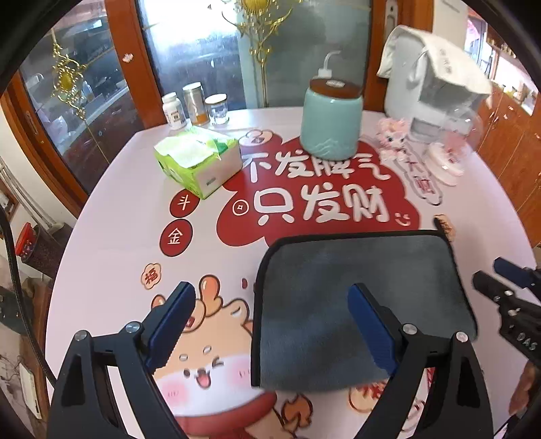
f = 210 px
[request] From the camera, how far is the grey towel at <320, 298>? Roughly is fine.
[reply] 22 cm
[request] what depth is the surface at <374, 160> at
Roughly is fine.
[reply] 36 cm
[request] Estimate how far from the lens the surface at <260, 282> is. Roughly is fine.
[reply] 23 cm
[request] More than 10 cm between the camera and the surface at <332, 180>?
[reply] yes
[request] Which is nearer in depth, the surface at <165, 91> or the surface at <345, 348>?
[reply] the surface at <345, 348>
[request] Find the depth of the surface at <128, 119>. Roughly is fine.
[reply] 129 cm
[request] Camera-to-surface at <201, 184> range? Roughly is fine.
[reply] 30 cm
